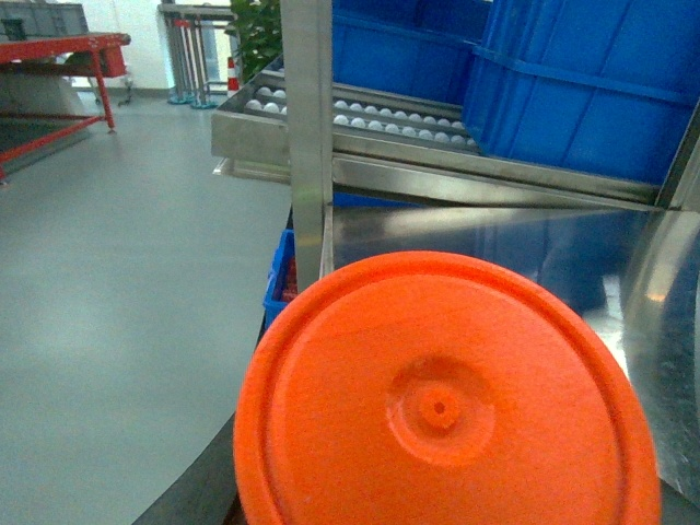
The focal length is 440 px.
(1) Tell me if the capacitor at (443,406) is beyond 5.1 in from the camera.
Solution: No.
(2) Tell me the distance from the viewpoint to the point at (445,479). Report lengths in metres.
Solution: Roughly 0.065 m.
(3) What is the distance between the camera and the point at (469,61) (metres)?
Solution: Roughly 1.127 m.
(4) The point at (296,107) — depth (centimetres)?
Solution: Roughly 63.4 cm.
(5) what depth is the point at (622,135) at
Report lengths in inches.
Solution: Roughly 29.9 in.
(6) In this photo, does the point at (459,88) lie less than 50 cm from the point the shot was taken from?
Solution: No.
